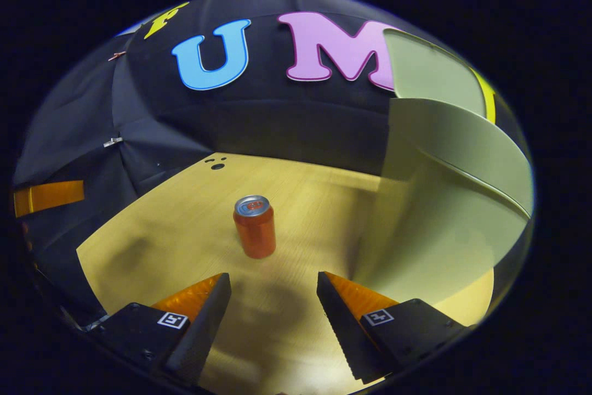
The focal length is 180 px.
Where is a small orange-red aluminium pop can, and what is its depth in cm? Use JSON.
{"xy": [255, 226], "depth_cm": 26.3}
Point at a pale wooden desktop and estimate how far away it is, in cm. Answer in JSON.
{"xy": [178, 219], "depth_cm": 42.8}
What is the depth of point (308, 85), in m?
0.359
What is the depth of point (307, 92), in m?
0.380
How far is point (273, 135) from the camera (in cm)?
57.2
